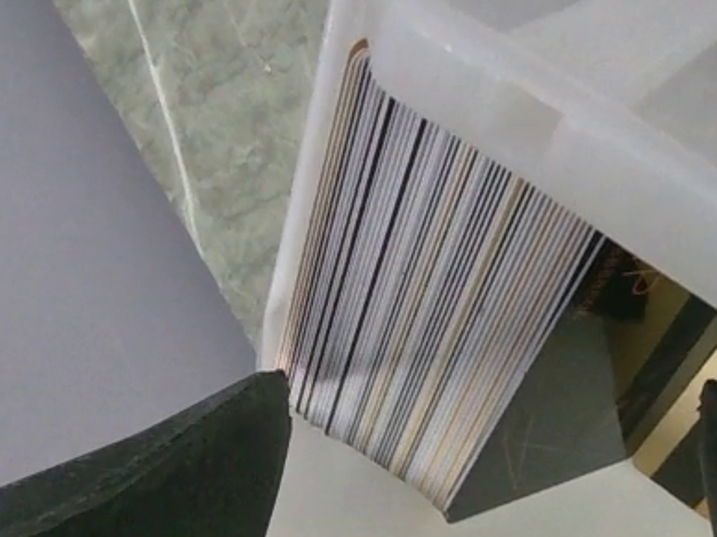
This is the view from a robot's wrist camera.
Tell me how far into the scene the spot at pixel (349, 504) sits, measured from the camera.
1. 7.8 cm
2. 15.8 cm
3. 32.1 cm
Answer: 2. 15.8 cm
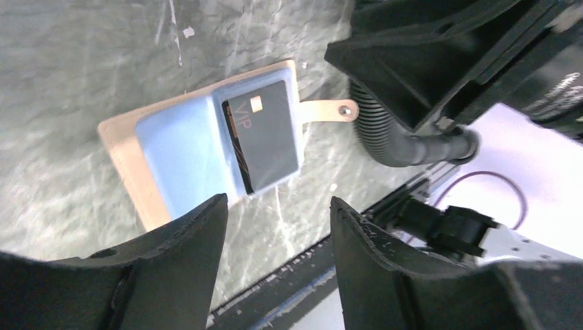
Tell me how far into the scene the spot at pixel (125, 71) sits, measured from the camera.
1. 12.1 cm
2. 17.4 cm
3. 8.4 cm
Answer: 2. 17.4 cm
